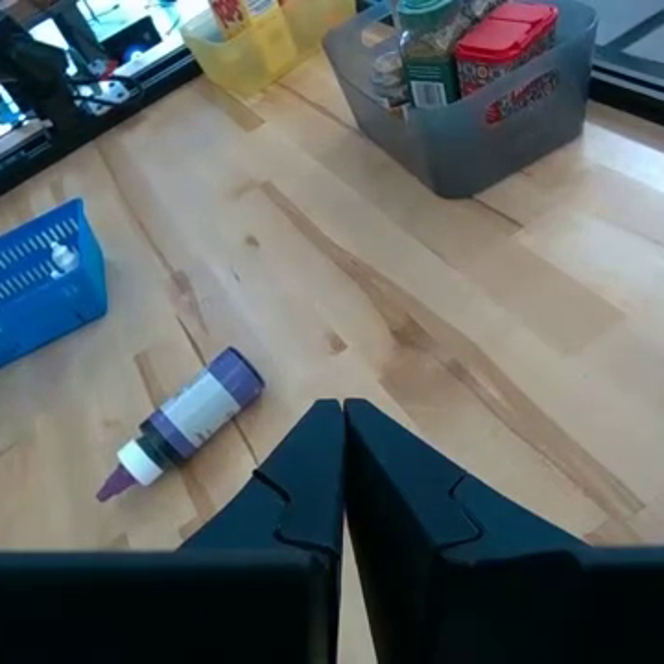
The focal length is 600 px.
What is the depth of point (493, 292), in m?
0.375
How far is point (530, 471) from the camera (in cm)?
29.5
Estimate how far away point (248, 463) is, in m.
0.356
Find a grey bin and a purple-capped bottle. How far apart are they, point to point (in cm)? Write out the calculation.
Grey bin: at (460, 150), depth: about 40.3 cm
Purple-capped bottle: at (194, 414), depth: about 35.6 cm
Offset across the image: about 24.3 cm
Depth offset = 40.3 - 35.6 = 4.7 cm
Total distance = sqrt(offset across the image^2 + depth offset^2) = sqrt(24.3^2 + 4.7^2) = 24.8 cm
